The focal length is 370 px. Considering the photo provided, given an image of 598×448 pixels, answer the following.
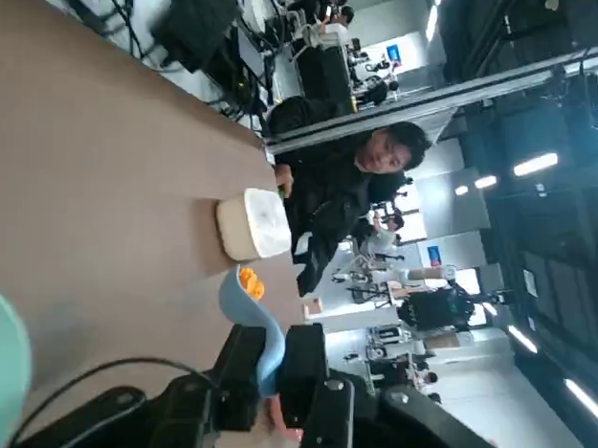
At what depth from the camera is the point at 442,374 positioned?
257.69 inches

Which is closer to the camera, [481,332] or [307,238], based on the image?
[307,238]

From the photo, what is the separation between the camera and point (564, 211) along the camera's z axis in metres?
4.66

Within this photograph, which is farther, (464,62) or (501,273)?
(501,273)

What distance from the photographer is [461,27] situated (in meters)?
5.39

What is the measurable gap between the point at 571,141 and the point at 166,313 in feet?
16.70

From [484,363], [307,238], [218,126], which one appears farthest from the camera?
[484,363]

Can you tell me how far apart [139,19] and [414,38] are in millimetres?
6018

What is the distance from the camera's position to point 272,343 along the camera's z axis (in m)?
0.13

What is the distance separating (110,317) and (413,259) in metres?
6.24

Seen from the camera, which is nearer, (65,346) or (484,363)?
(65,346)

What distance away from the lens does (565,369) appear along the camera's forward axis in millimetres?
5190

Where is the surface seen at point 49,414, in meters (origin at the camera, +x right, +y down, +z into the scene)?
(-0.191, 0.145, 0.280)

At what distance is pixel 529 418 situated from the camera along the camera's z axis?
542.8 centimetres

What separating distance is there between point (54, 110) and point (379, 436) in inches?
15.38

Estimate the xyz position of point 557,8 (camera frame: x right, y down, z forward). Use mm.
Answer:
(2635, -2202, 3753)

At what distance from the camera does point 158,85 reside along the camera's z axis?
21.05 inches

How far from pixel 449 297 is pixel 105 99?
230.0 centimetres

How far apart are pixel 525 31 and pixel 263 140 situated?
4.61m

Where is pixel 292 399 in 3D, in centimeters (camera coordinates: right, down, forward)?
(-0.2, 5.3, 11.2)

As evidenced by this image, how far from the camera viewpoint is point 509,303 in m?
6.17

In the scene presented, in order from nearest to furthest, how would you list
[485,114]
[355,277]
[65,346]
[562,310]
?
1. [65,346]
2. [355,277]
3. [562,310]
4. [485,114]

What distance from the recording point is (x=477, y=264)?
627.1 cm
